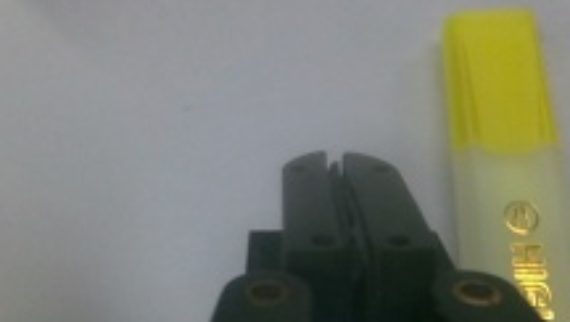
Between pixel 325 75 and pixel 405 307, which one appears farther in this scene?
pixel 325 75

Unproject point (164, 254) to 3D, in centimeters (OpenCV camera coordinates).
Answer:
(-3.0, 2.4, 14.5)

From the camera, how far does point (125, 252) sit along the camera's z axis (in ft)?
0.480

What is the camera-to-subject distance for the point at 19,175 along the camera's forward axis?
6.29 inches

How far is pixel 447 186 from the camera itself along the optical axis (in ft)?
0.470

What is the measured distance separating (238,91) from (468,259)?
0.077 meters

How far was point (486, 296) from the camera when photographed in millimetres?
70

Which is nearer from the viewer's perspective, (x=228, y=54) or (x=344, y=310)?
(x=344, y=310)

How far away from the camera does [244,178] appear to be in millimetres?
151

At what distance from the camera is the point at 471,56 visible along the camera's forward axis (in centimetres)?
14.3

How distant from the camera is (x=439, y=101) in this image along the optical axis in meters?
0.153

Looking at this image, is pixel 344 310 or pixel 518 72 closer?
pixel 344 310

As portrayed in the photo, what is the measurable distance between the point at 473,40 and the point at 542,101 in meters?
0.023

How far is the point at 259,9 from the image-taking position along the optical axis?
174 millimetres

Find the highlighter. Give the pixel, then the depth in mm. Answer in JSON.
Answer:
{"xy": [510, 175], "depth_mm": 130}

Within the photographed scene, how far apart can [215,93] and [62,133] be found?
45 millimetres

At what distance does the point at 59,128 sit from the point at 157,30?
0.041 metres

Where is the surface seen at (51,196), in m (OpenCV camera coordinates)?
(-0.064, 0.010, 0.156)
